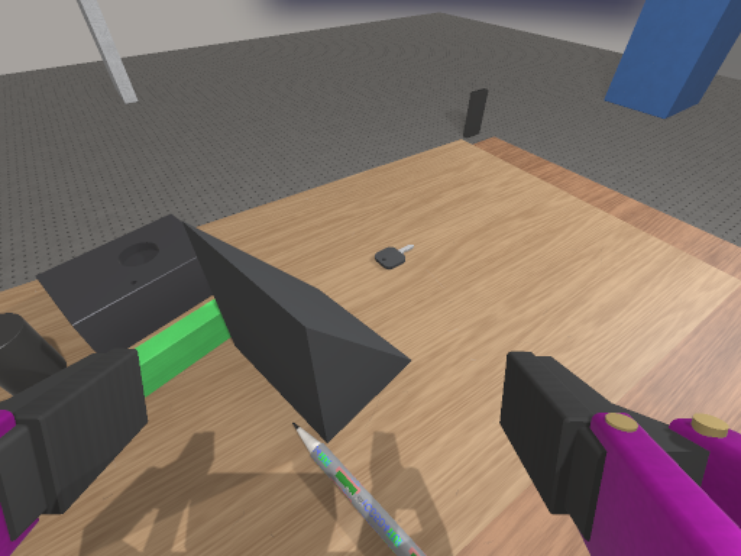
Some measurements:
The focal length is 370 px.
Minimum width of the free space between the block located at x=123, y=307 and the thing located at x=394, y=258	138 millimeters
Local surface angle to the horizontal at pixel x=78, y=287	0 degrees
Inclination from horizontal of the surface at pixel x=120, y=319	90 degrees
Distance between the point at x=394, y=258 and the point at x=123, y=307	226 millimeters
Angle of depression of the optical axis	44 degrees
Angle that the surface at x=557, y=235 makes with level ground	0 degrees
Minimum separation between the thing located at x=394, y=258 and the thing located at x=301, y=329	62 millimeters
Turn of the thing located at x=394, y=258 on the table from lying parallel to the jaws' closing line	37 degrees
